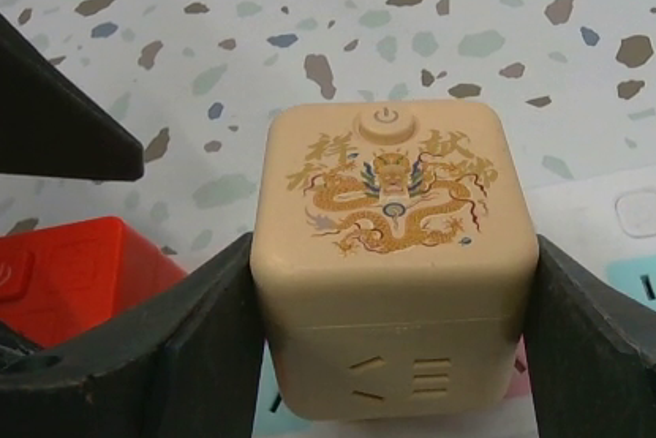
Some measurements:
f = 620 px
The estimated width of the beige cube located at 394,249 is 5.3 cm.
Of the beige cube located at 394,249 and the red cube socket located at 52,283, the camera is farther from the red cube socket.
